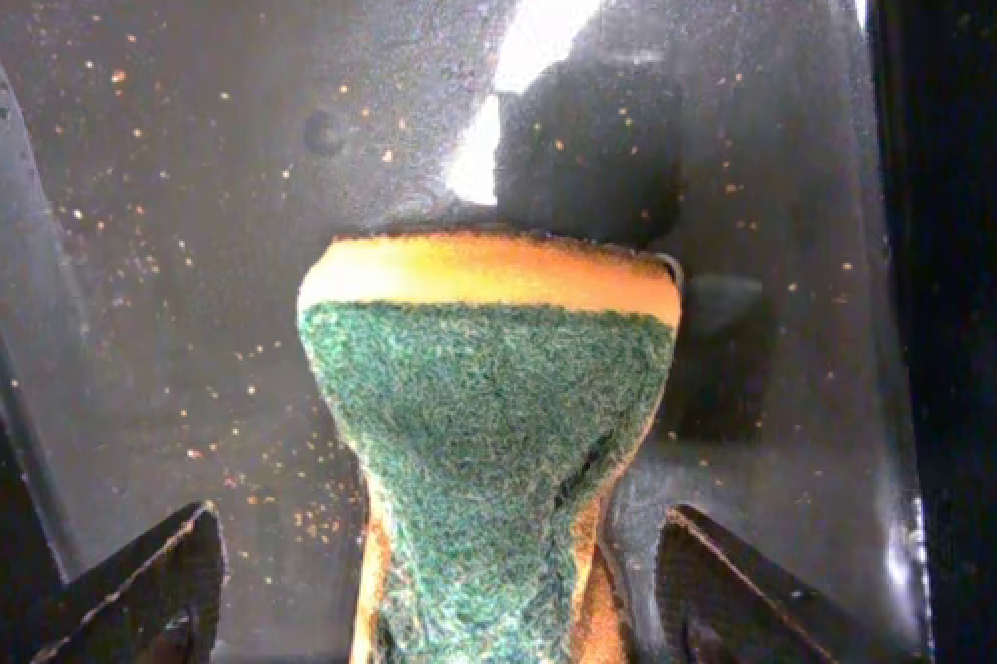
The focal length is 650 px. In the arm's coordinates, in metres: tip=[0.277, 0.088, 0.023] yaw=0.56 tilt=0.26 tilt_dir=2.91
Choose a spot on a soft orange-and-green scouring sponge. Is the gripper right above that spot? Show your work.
Soft orange-and-green scouring sponge: pixel (489, 337)
Spot straight below the gripper: (439, 527)
Error right in the image ≈ 0.007 m
Error up in the image ≈ 0.030 m
Image right, in the arm's axes = (cos(yaw), sin(yaw)) = (cos(0.56), sin(0.56)) = (0.847, 0.531)
Image up, in the arm's axes = (-sin(yaw), cos(yaw)) = (-0.531, 0.847)
Move = error right × image right + error up × image up = 0.007 × (0.847, 0.531) + 0.030 × (-0.531, 0.847) = (-0.010, 0.029) m
Target = tip + move = (0.277, 0.088) + (-0.010, 0.029) = (0.267, 0.117) m
Distance to move = √((-0.010)² + 0.029²) = 0.031 m
Lined up (within 0.02 m)? 0.031 ≥ 0.02, so no
